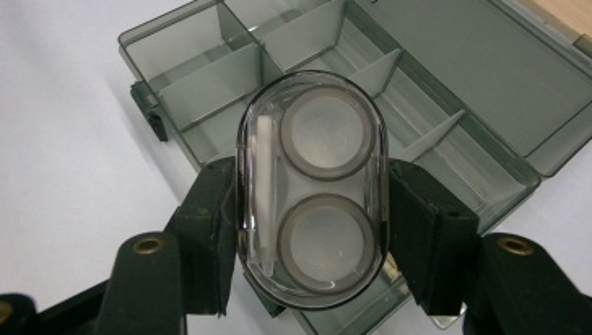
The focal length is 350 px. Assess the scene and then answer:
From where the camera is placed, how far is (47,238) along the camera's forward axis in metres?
0.18

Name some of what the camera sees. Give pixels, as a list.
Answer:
- box [202,59]
- clear oval case [311,187]

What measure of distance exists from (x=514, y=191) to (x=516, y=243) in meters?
0.13

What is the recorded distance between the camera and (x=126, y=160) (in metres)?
0.20

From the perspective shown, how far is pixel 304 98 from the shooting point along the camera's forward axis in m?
0.08

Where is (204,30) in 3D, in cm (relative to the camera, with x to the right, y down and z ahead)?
(-5.9, -8.9, 22.4)

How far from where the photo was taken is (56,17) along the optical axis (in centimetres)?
24.6

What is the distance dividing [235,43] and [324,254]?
7.21 inches

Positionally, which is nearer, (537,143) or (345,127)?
(345,127)

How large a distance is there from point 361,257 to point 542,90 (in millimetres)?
224

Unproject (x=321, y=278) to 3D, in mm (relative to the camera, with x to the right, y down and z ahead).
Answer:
(6, 25, 80)

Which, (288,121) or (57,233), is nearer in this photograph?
(288,121)

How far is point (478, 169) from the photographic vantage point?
0.21 meters

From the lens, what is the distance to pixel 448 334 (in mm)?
179

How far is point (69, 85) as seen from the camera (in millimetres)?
223

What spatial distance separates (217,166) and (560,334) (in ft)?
0.24

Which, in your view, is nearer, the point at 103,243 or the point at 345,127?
the point at 345,127

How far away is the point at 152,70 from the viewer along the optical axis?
8.60 inches
